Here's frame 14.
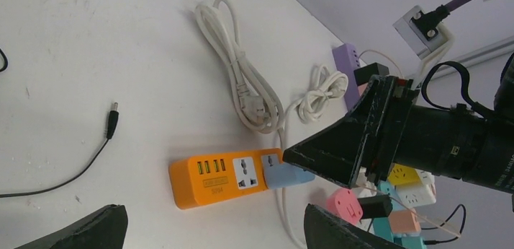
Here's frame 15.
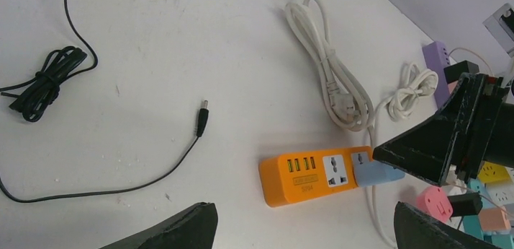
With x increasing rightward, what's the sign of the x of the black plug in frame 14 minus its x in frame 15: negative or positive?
Negative.
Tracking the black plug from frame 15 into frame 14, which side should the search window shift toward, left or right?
Left.
